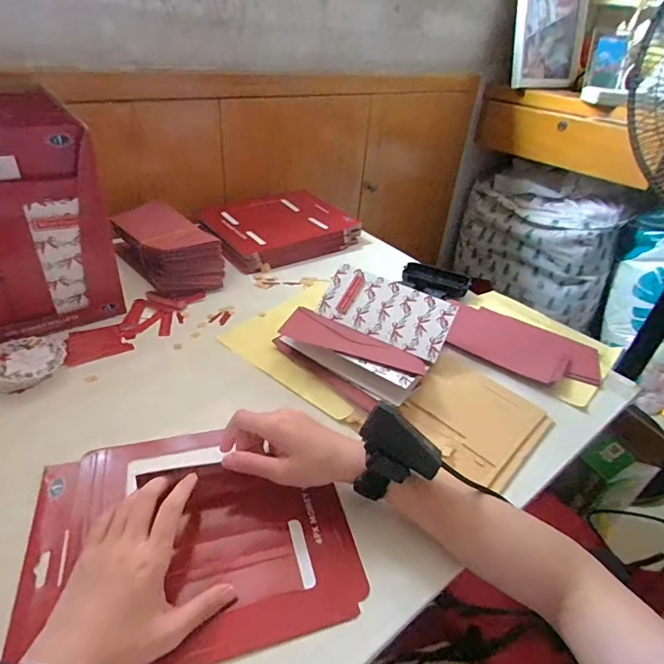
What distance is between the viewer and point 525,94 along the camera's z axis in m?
1.241

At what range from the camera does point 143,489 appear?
347mm

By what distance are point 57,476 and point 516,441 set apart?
1.531 feet

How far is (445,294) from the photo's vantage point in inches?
27.28

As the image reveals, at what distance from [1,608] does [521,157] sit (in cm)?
151.4

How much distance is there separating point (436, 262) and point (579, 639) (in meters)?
1.386

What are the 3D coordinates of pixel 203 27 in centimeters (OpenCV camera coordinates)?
(-21.9, -52.1, 74.3)

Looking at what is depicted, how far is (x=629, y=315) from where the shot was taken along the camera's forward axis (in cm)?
132.0

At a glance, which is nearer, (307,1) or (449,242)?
(307,1)

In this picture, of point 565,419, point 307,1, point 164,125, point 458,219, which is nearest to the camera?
point 565,419

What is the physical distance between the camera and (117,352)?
53.8 centimetres

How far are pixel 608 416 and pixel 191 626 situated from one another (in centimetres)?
51.7

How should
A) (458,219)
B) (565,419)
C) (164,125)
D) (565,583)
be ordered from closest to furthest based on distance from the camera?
(565,583), (565,419), (164,125), (458,219)

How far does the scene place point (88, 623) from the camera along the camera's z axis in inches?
10.77

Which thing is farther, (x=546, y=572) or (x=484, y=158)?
(x=484, y=158)

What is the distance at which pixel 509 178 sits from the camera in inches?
55.17

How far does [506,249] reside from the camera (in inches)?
56.87

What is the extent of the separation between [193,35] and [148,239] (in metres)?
0.378

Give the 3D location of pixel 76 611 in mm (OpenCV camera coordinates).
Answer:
(-164, 179, 278)

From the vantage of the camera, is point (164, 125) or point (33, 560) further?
point (164, 125)

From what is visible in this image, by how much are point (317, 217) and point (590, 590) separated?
709 millimetres

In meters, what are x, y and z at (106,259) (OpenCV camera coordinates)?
(-0.287, -0.093, 0.552)

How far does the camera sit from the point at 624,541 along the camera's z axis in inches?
29.00
